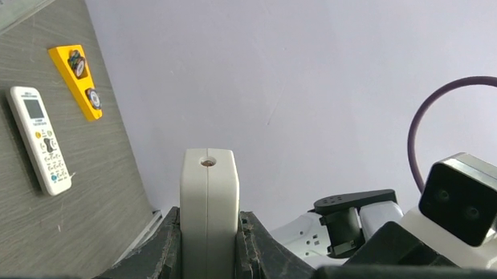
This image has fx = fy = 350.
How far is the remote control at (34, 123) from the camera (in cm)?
40.3
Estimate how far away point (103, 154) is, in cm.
62.3
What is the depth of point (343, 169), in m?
0.789
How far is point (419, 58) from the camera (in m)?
0.738
